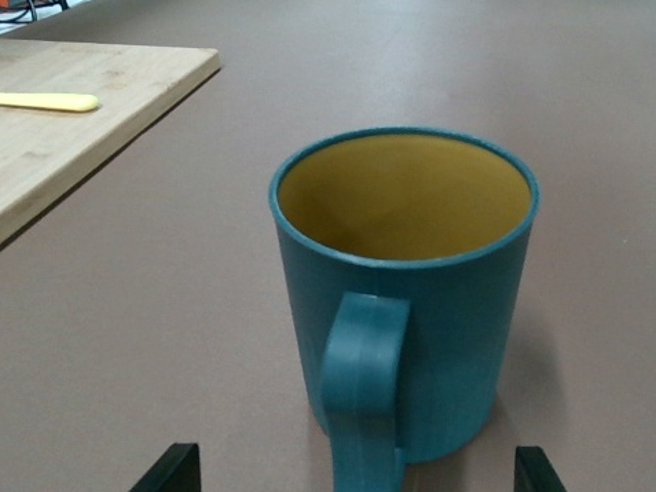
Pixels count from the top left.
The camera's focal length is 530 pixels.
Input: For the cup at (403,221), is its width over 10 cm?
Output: No.
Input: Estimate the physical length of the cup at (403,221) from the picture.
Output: Estimated 4.6 in.
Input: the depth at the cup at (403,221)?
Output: The depth is 8.3 in.
